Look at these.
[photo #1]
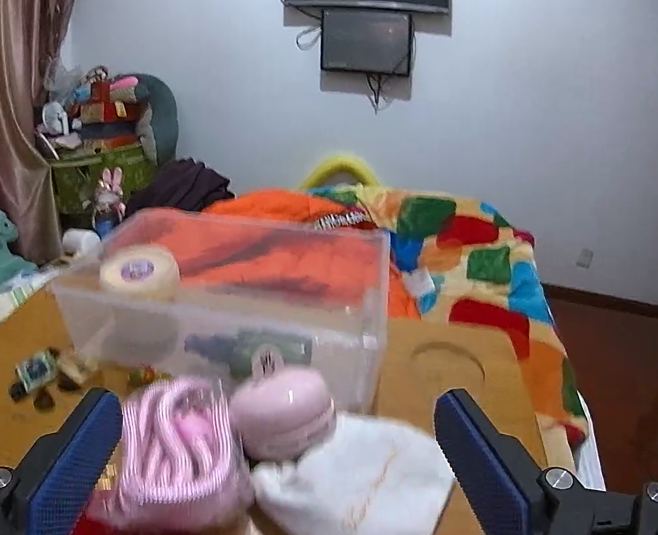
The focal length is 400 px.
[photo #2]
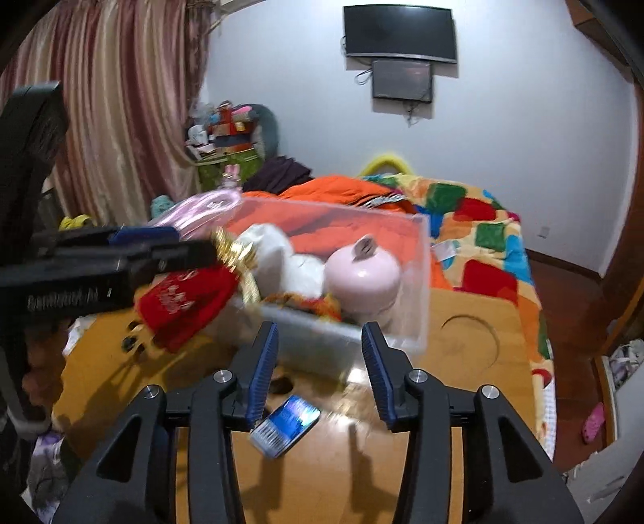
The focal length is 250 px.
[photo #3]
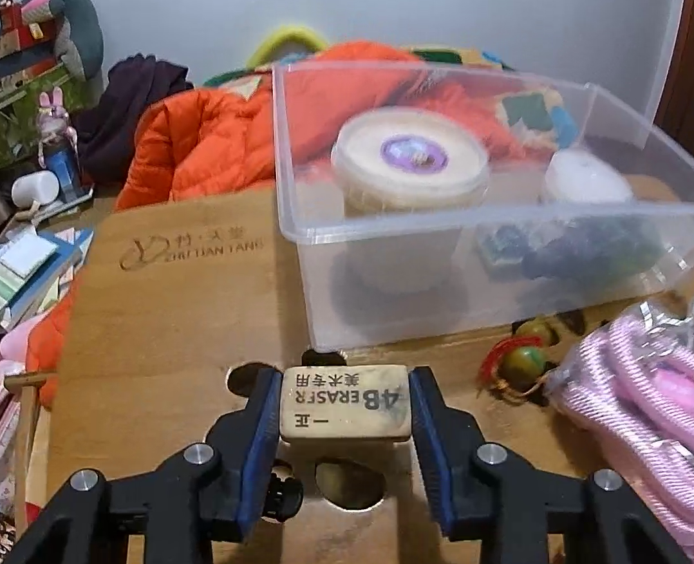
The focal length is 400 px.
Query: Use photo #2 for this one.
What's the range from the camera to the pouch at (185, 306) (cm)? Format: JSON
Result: {"answer_cm": 13.7}
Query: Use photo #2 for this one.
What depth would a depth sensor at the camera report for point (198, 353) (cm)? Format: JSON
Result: {"answer_cm": 20.7}
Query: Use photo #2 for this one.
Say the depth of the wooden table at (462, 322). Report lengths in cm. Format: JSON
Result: {"answer_cm": 22.4}
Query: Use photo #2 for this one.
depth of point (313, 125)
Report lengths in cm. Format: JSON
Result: {"answer_cm": 162.9}
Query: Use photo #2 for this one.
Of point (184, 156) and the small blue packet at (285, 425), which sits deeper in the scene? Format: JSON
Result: {"answer": "point (184, 156)"}
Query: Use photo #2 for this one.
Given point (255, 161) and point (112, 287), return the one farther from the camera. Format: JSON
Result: {"answer": "point (255, 161)"}
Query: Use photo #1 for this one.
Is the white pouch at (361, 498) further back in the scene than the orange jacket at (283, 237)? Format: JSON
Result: {"answer": false}
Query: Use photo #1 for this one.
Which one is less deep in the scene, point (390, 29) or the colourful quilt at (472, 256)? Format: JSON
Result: {"answer": "colourful quilt at (472, 256)"}
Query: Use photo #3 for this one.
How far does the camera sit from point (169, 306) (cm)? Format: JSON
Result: {"answer_cm": 18.2}
